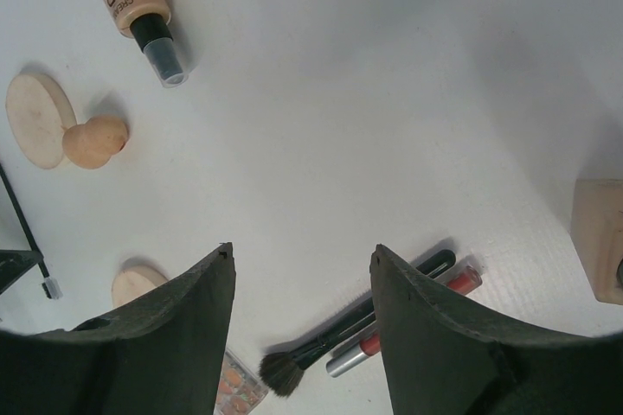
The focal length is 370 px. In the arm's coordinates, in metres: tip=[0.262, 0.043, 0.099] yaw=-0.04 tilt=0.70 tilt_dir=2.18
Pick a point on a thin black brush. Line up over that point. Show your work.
Thin black brush: pixel (284, 365)
Spot straight below the gripper: (373, 188)
Error right in the picture ≈ -0.058 m
Error up in the picture ≈ -0.148 m
Picture right, in the arm's axes = (cos(yaw), sin(yaw)) = (cos(-0.04), sin(-0.04)) = (0.999, -0.040)
Picture up, in the arm's axes = (-sin(yaw), cos(yaw)) = (0.040, 0.999)
Move = error right · picture right + error up · picture up = -0.058 · (0.999, -0.040) + (-0.148) · (0.040, 0.999) = (-0.064, -0.146) m
Target = tip + move = (0.262, 0.043) + (-0.064, -0.146) = (0.198, -0.103) m
Distance to move = √((-0.064)² + (-0.146)²) = 0.159 m
Lined up before moving (within 0.02 m)? 0.159 ≥ 0.02, so no
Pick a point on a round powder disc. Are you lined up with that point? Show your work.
Round powder disc: pixel (40, 111)
Spot straight below the gripper: (373, 188)
Error right in the picture ≈ -0.317 m
Error up in the picture ≈ 0.033 m
Picture right, in the arm's axes = (cos(yaw), sin(yaw)) = (cos(-0.04), sin(-0.04)) = (0.999, -0.040)
Picture up, in the arm's axes = (-sin(yaw), cos(yaw)) = (0.040, 0.999)
Move = error right · picture right + error up · picture up = -0.317 · (0.999, -0.040) + 0.033 · (0.040, 0.999) = (-0.315, 0.046) m
Target = tip + move = (0.262, 0.043) + (-0.315, 0.046) = (-0.053, 0.089) m
Distance to move = √((-0.315)² + 0.046²) = 0.318 m
Lined up (within 0.02 m)? 0.318 ≥ 0.02, so no
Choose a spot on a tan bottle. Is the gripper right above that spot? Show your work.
Tan bottle: pixel (142, 16)
Spot straight below the gripper: (373, 188)
Error right in the picture ≈ -0.153 m
Error up in the picture ≈ 0.101 m
Picture right, in the arm's axes = (cos(yaw), sin(yaw)) = (cos(-0.04), sin(-0.04)) = (0.999, -0.040)
Picture up, in the arm's axes = (-sin(yaw), cos(yaw)) = (0.040, 0.999)
Move = error right · picture right + error up · picture up = -0.153 · (0.999, -0.040) + 0.101 · (0.040, 0.999) = (-0.149, 0.107) m
Target = tip + move = (0.262, 0.043) + (-0.149, 0.107) = (0.113, 0.150) m
Distance to move = √((-0.149)² + 0.107²) = 0.183 m
Lined up (within 0.02 m)? 0.183 ≥ 0.02, so no
